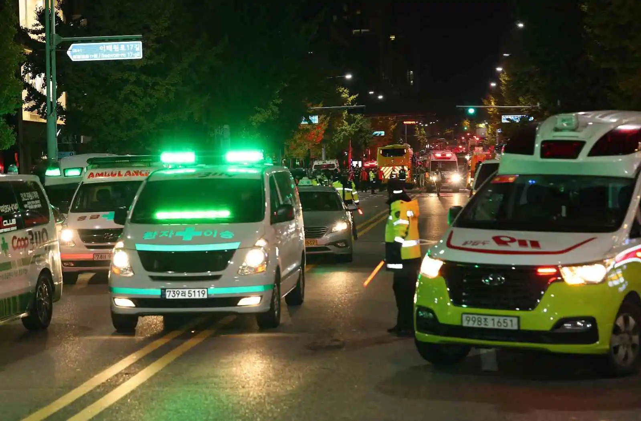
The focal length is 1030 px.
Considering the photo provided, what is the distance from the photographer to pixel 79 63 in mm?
33907

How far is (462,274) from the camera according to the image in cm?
856

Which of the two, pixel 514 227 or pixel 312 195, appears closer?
pixel 514 227

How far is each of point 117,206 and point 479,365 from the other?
929cm

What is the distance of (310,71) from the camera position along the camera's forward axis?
5722 cm

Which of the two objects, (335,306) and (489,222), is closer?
(489,222)

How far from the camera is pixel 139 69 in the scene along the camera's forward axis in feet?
111

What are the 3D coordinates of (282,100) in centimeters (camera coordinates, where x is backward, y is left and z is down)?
(-5172, 190, -552)

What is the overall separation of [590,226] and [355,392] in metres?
2.60

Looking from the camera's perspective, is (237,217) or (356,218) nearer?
(237,217)

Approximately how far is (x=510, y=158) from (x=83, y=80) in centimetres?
2573

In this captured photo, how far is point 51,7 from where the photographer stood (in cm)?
2986

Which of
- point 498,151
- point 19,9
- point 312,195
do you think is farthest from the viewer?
point 19,9

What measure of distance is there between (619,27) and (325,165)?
37.4 m

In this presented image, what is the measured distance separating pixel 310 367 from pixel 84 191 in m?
9.27

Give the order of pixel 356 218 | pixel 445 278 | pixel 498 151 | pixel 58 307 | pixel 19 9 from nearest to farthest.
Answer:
pixel 445 278 → pixel 58 307 → pixel 498 151 → pixel 356 218 → pixel 19 9

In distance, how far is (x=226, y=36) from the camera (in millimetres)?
41624

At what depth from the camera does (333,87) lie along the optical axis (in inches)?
2815

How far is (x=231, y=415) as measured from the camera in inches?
286

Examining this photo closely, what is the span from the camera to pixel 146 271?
10.9 meters

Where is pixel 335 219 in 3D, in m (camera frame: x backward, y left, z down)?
(-19.48, -0.29, 0.18)

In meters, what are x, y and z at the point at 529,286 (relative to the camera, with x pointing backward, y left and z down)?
(-8.28, -1.68, 0.62)

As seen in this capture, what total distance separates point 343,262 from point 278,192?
7095 millimetres
